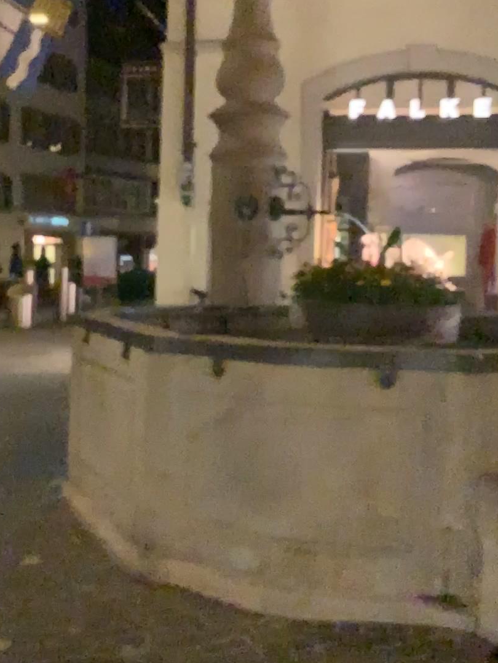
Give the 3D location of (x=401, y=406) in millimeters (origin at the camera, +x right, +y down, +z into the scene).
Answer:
(612, 304, 4070)

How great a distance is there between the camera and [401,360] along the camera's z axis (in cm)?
406

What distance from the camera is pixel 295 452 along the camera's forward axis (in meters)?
4.15

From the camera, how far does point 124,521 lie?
4.63 metres

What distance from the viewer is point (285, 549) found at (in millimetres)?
4170

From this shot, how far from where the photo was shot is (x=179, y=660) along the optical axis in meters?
3.64

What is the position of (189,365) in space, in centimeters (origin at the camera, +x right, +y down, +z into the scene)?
(-27, 15, 441)

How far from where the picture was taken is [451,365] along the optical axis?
405cm

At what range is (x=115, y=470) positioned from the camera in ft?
15.3

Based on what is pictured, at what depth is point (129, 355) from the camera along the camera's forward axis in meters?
4.63

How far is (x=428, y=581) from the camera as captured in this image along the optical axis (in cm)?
409

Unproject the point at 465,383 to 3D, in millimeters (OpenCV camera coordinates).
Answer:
(863, 208, 4040)
